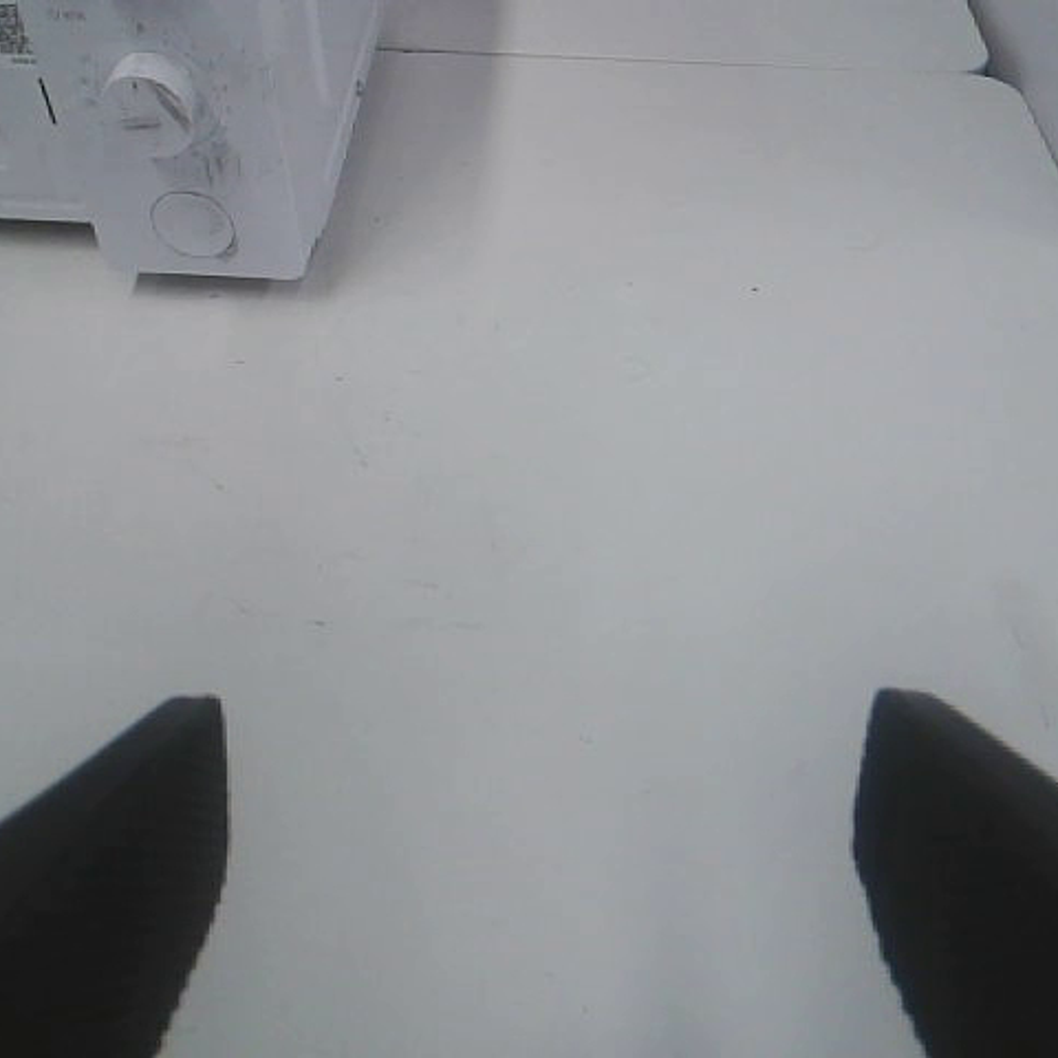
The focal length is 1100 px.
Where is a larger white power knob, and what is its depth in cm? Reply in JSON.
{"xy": [150, 104], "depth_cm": 43.2}
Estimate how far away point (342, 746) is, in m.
0.377
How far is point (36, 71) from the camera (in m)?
0.442
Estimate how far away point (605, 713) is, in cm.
38.6
